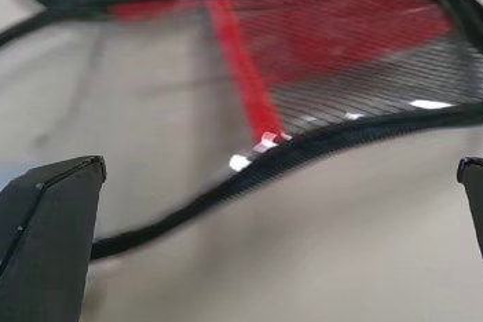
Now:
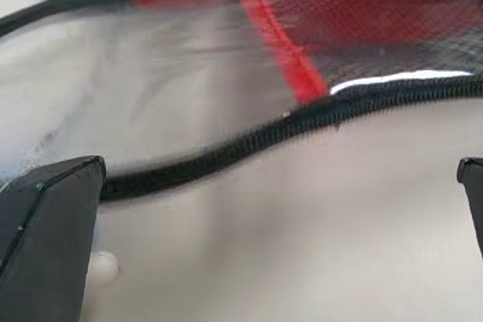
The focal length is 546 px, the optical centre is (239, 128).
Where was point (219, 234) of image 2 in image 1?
[211, 233]
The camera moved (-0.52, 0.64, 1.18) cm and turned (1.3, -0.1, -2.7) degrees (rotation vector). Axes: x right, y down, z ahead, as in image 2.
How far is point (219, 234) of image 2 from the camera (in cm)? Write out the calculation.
Match in image 1: (211, 233)
Lens distortion: small
Corrected for the turn = (211, 233) rotated by (-1.3, 0.1, 2.7) degrees = (207, 244)
Parallax in x = 207 - 219 = -12 px
Pixels from centre = 207 - 239 = -32 px
Depth = (focal length * move right - pixels from centre * move ahead) / parallax = (546 * (-0.52) - (-32) * 1.18) / (-12) = (-283.92 - (-37.76)) / (-12) = -246.16 / (-12) = 20.5 cm
